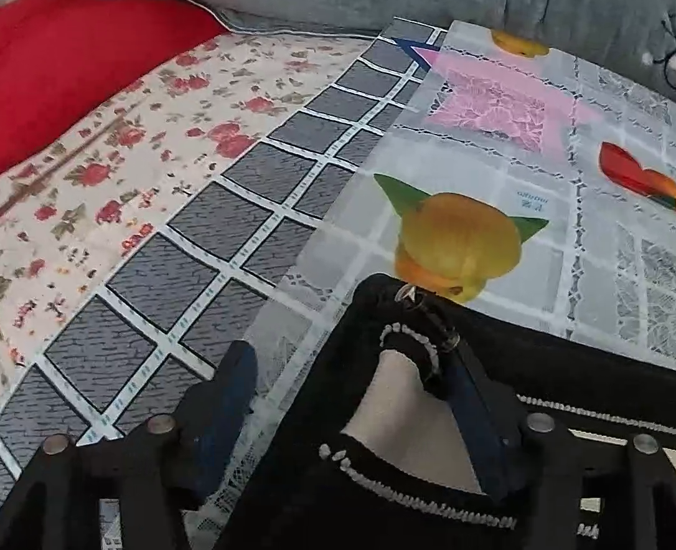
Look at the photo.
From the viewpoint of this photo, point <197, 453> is 6.8 cm away.
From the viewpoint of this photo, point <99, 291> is 13.5 cm away.
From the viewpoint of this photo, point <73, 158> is 19.8 cm away.
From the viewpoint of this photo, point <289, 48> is 29.3 cm away.
